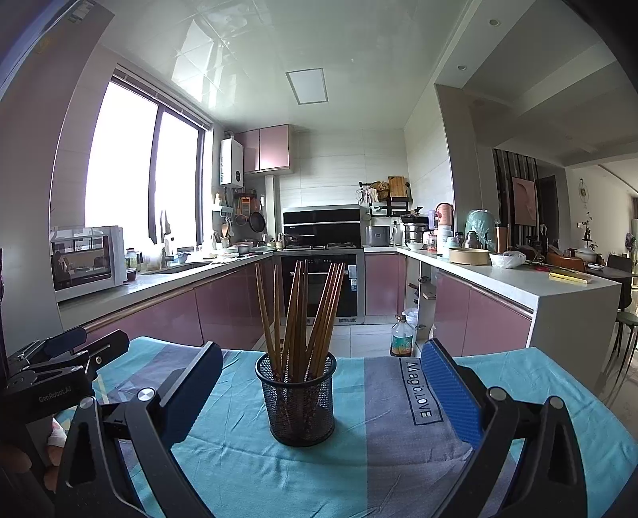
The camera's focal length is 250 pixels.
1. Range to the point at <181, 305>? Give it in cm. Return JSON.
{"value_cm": 96.2}
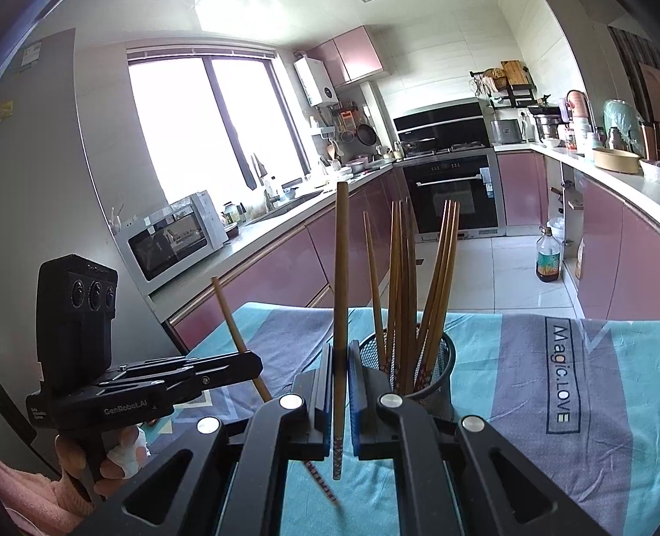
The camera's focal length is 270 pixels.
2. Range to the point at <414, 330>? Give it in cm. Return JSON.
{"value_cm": 22.0}
